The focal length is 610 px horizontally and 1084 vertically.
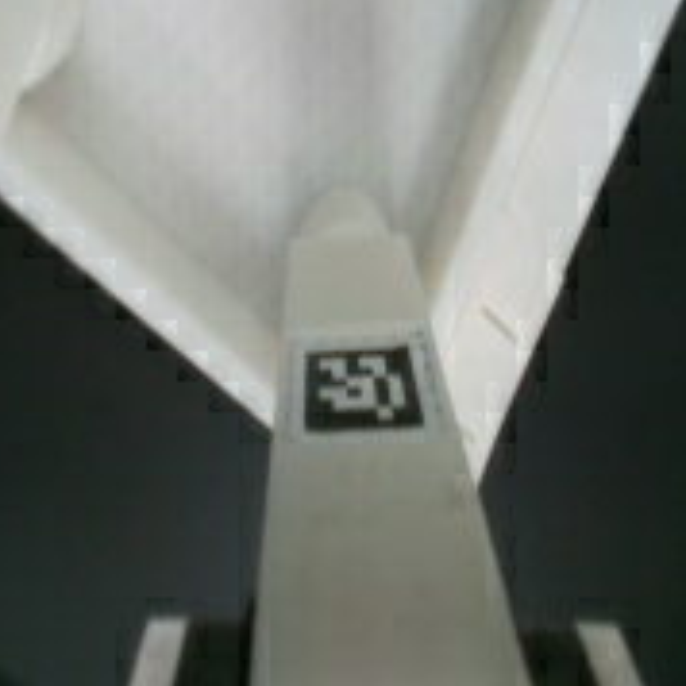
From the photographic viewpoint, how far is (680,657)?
0.745 feet

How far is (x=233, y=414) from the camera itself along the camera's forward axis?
199 mm

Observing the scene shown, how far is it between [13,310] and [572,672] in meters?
0.174

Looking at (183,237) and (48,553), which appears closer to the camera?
(183,237)

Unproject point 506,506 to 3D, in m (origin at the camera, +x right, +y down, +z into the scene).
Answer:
(0.056, 0.032, 0.210)

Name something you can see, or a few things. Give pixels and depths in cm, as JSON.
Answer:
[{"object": "tabletop", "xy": [210, 113], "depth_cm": 17.8}, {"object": "leg", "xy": [371, 499], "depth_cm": 8.2}]

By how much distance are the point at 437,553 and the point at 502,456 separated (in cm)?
13.8

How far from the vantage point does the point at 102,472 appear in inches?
7.90

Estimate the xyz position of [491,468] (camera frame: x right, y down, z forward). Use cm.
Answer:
(5.0, 2.4, 20.7)

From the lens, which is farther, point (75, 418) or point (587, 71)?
point (75, 418)

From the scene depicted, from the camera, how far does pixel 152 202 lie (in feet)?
0.599

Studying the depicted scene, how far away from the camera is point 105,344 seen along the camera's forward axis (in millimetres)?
192

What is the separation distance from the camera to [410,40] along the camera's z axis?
0.177 m

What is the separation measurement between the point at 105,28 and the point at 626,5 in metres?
0.138

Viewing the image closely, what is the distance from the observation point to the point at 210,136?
0.589 feet

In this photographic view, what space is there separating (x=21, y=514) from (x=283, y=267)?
10.0cm

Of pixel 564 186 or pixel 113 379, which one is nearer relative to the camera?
pixel 564 186

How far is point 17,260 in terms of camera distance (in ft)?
0.607
